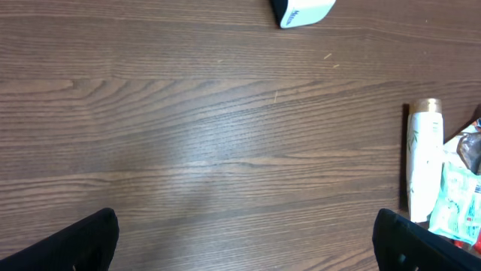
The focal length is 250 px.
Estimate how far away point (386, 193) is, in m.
0.421
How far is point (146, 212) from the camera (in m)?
0.319
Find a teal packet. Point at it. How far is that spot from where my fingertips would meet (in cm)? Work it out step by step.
Where the fingertips would meet: pixel (238, 222), depth ≈ 9.5 cm
Teal packet: pixel (455, 222), depth ≈ 40.9 cm
Ahead = object depth - fingertip depth = 40.9 - 9.5 = 31.4 cm
Right of the fingertips ≈ 36.3 cm
Down from the fingertips ≈ 11.2 cm
Straight-line distance = √(ahead² + right² + down²) = √(31.4² + 36.3² + 11.2²) = 49.3 cm
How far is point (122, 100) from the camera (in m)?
0.330
